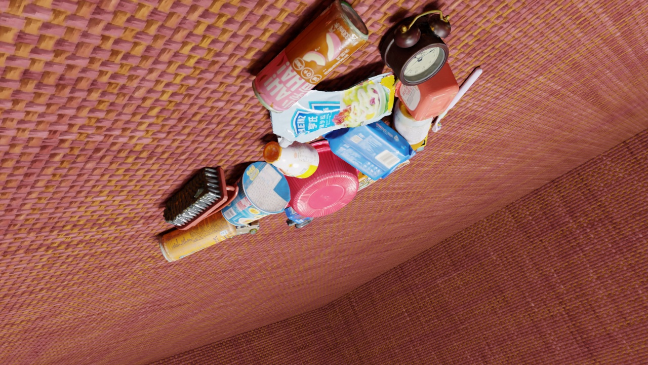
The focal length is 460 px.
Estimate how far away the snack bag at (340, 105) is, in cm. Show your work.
Opposite edges: (272, 128), (395, 90)
Actual size across the line of sight ≈ 19.4 cm
Size in pixels = √((395 - 272)² + (128 - 90)²) = 129 px
Distance from the camera = focal length × actual size / size in pixels = 460 × 19.4 / 129 = 69.2 cm
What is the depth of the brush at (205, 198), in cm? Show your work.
Opposite edges: (165, 222), (224, 172)
Actual size across the line of sight ≈ 13.2 cm
Size in pixels = √((224 - 165)² + (222 - 172)²) = 77 px
Distance from the camera = focal length × actual size / size in pixels = 460 × 13.2 / 77 = 78.9 cm
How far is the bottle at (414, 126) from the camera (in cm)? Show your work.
Opposite edges: (393, 114), (427, 134)
Actual size across the line of sight ≈ 7.4 cm
Size in pixels = √((427 - 393)² + (134 - 114)²) = 39 px
Distance from the camera = focal length × actual size / size in pixels = 460 × 7.4 / 39 = 87.3 cm
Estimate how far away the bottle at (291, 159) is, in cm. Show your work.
Opposite edges: (263, 155), (319, 162)
Actual size across the line of sight ≈ 9.4 cm
Size in pixels = √((319 - 263)² + (162 - 155)²) = 56 px
Distance from the camera = focal length × actual size / size in pixels = 460 × 9.4 / 56 = 77.2 cm
